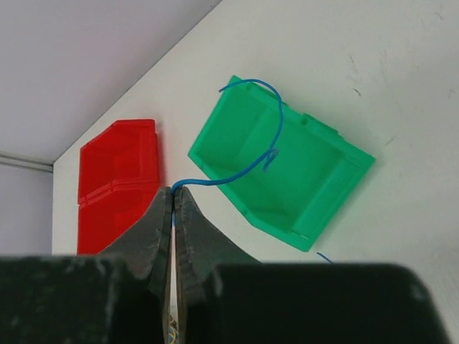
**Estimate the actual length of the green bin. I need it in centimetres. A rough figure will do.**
18 centimetres

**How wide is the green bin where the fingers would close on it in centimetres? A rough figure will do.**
12 centimetres

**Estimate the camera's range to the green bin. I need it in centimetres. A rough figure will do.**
43 centimetres

